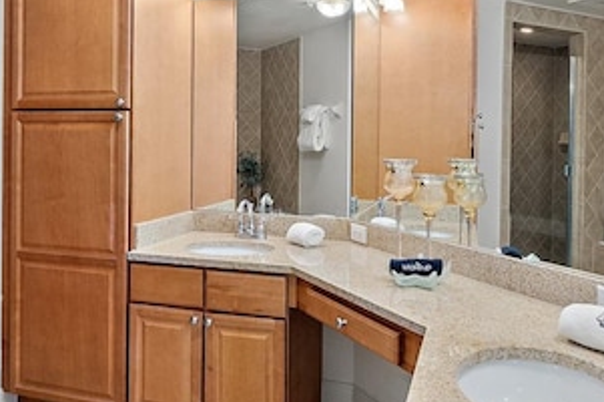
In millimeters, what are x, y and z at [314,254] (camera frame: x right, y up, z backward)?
(53, -225, -2403)

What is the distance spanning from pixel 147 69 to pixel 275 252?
3.40 feet

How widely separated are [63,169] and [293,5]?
137 centimetres

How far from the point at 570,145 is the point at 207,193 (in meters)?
1.81

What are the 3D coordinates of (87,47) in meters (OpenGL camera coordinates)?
(-0.97, 0.70, -2.35)

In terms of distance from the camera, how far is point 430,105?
2143 mm

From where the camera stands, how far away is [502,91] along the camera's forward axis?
1.83 metres

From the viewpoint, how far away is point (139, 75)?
7.82 feet

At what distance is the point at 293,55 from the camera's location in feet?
8.76

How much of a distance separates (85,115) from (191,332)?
1.07m

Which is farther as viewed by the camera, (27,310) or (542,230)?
(27,310)

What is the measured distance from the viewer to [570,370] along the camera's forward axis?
129 centimetres

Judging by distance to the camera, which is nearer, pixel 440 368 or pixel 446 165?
pixel 440 368

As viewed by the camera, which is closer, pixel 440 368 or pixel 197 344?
pixel 440 368

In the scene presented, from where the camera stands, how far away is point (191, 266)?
2.31 m

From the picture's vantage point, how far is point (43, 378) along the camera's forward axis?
8.37 feet

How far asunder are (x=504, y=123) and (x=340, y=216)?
103 cm

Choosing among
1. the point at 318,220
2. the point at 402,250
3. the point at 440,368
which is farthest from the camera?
the point at 318,220

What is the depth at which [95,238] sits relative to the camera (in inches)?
95.6

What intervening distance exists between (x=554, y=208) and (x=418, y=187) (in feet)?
1.76

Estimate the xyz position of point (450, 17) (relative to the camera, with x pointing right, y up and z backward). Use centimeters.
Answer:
(58, 72, -201)

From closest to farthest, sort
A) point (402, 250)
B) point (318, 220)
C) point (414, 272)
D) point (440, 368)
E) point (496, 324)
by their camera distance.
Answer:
1. point (440, 368)
2. point (496, 324)
3. point (414, 272)
4. point (402, 250)
5. point (318, 220)

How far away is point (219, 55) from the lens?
2737 millimetres
